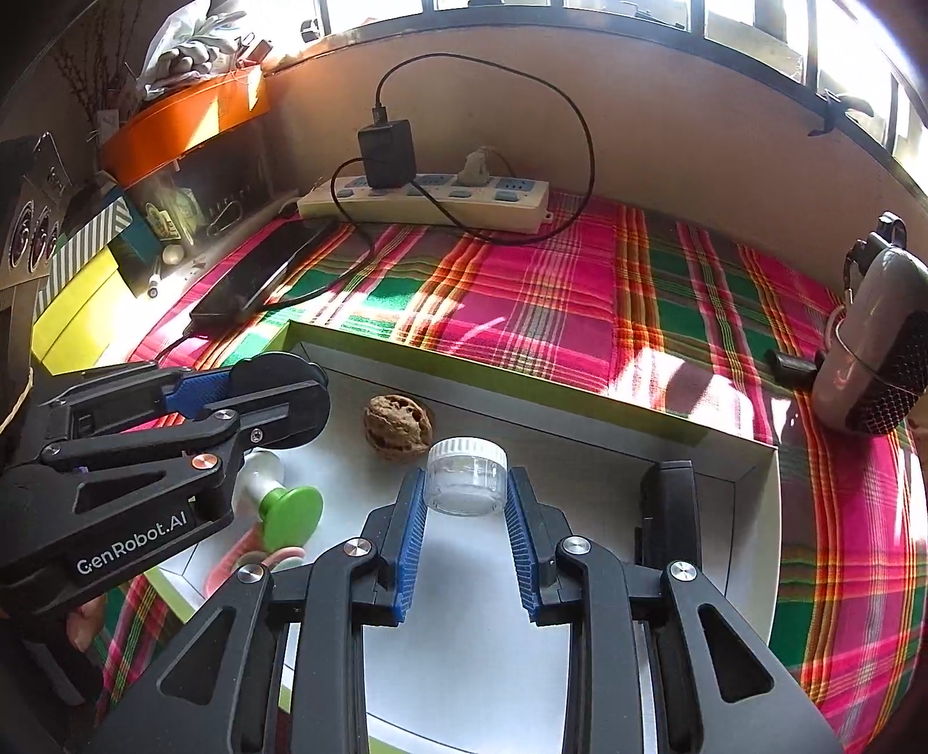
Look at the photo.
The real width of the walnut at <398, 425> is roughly 2.8 cm.
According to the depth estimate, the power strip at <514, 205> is 26.2 cm from the camera.
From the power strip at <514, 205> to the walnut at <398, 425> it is 21.7 cm.
